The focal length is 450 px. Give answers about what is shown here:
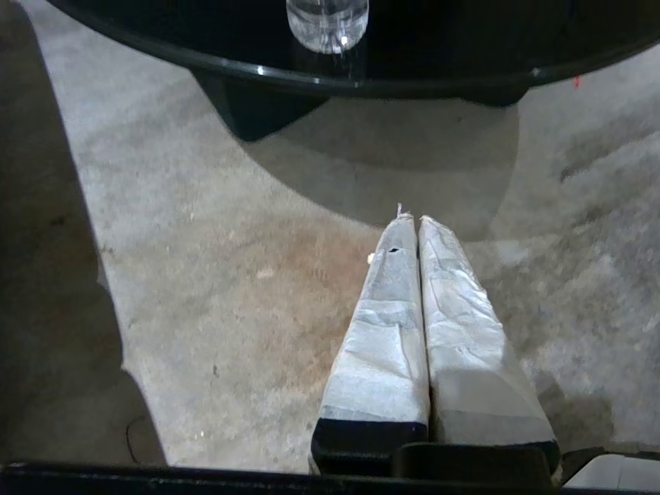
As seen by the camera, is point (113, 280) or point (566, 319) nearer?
point (566, 319)

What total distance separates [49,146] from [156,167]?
20.5 centimetres

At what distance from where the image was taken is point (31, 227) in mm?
799

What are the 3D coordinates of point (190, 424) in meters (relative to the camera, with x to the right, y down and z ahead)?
(-0.199, 0.254, 0.655)

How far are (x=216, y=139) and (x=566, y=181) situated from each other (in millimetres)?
661

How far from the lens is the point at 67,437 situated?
0.656 metres

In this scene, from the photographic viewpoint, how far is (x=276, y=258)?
75.7cm

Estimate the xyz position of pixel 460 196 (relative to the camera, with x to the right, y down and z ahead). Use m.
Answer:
(0.237, -0.091, 0.792)

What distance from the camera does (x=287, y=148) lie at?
84.8cm

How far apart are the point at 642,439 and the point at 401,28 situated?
66.2 centimetres

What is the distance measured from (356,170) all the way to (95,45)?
619 mm

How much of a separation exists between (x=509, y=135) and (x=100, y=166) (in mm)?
763

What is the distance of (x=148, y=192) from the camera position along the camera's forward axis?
2.690 feet

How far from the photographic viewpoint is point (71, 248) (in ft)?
2.556

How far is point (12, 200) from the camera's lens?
32.35 inches

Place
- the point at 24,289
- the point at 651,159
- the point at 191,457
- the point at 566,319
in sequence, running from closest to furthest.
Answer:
the point at 191,457, the point at 566,319, the point at 24,289, the point at 651,159

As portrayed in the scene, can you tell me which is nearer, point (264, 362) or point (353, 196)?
point (264, 362)

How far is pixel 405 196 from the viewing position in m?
0.795

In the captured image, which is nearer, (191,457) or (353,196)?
(191,457)

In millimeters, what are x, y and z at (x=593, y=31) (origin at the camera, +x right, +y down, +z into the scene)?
(230, -188, 370)

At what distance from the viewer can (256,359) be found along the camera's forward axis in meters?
0.689

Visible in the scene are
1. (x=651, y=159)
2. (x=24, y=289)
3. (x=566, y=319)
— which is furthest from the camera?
(x=651, y=159)

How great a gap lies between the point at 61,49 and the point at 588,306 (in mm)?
1126
